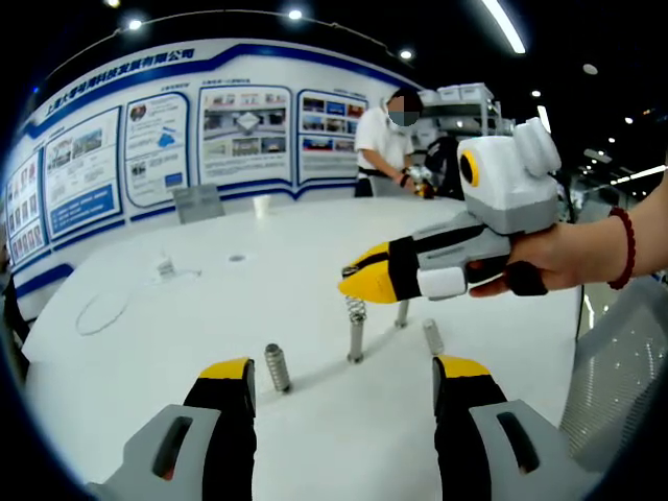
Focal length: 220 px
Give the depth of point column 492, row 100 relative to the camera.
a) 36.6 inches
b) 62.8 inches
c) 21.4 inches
b

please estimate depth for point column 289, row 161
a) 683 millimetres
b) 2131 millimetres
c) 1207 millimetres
b

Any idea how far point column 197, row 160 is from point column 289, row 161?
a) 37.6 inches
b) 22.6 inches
a

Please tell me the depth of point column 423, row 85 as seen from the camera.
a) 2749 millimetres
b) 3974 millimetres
a

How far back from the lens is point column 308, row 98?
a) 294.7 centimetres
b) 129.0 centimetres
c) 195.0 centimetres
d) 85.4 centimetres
c

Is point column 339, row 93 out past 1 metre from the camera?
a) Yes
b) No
a

